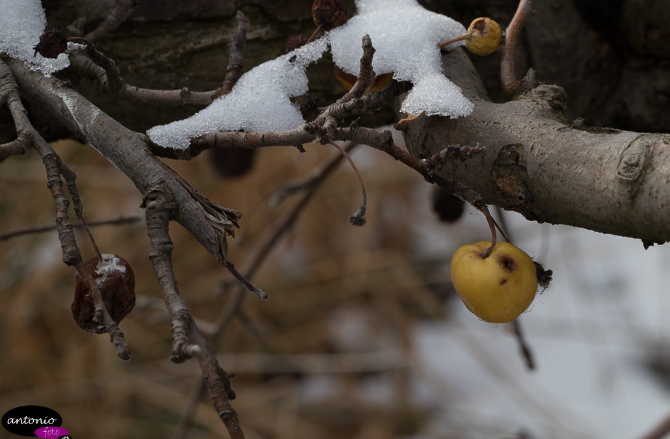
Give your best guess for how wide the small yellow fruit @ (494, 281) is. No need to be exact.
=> 2 centimetres
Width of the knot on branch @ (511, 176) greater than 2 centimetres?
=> no
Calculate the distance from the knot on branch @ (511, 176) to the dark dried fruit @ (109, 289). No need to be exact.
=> 10 centimetres
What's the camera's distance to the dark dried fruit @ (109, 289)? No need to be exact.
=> 21 centimetres
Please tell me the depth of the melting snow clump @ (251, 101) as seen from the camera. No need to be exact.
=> 23 centimetres
